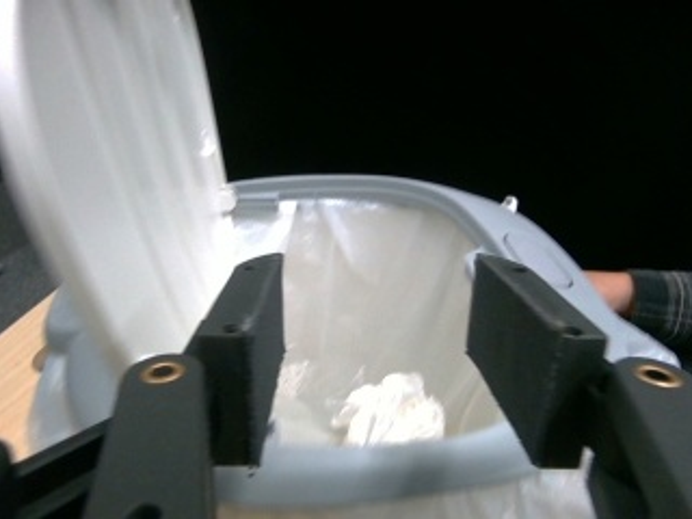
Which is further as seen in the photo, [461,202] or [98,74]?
[461,202]

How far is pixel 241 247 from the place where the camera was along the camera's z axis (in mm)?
259

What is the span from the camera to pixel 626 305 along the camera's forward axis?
1.512ft

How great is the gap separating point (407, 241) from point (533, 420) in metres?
0.202

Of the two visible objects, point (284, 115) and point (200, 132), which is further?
point (284, 115)

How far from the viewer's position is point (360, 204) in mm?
280

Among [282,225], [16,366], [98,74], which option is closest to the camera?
[98,74]

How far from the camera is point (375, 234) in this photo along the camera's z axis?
28.4cm

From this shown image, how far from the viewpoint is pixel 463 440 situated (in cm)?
13.8

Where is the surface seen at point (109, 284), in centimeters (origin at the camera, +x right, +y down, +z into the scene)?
(-5.4, 0.6, 10.6)

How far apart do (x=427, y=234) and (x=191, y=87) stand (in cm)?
14.8

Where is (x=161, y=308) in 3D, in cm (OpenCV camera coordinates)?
(-5.9, 1.5, 14.7)

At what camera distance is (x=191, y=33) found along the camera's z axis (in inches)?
8.51

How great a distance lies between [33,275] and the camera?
1.679 meters

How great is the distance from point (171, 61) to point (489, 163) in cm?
104.2

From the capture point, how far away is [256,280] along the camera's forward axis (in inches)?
3.71

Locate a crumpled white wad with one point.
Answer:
[388, 411]

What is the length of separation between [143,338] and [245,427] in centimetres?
5.8
